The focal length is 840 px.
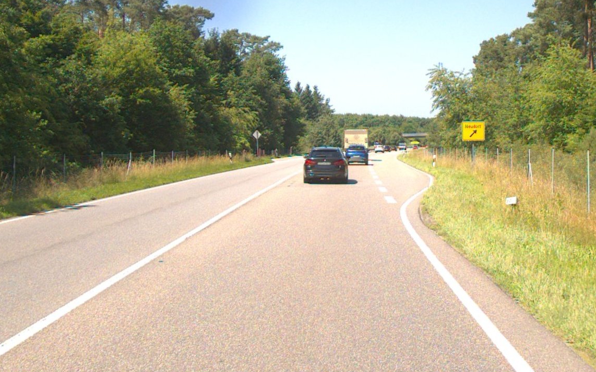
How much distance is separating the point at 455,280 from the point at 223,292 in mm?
2739

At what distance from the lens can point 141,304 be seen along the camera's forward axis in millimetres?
8295

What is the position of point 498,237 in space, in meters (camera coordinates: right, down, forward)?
(3.15, 0.78, 13.13)

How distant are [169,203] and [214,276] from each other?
1277cm

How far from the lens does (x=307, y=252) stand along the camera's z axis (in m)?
12.3

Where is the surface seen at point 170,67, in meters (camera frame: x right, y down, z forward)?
(-10.72, -9.54, 71.59)

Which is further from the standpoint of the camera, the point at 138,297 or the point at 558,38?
the point at 558,38

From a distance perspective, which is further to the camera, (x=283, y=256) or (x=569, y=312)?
(x=283, y=256)

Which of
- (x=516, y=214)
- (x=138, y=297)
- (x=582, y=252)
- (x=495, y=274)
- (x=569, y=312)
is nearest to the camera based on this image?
(x=569, y=312)

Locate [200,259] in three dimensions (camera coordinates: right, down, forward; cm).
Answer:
(-131, 94, 1154)

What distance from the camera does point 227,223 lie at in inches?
656

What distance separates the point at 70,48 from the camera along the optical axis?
190 ft

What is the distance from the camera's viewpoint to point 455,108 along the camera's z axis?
69227 millimetres

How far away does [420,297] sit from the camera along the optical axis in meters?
8.71

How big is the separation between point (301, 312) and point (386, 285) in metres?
1.83

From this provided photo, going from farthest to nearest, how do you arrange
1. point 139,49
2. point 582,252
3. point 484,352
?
1. point 139,49
2. point 582,252
3. point 484,352

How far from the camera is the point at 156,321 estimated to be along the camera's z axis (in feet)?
24.5

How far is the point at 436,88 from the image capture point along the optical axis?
233ft

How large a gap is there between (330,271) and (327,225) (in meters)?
6.03

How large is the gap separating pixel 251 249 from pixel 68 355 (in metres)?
6.30

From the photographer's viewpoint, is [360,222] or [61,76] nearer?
[360,222]

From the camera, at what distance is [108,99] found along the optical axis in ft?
170

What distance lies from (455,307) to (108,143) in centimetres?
4696
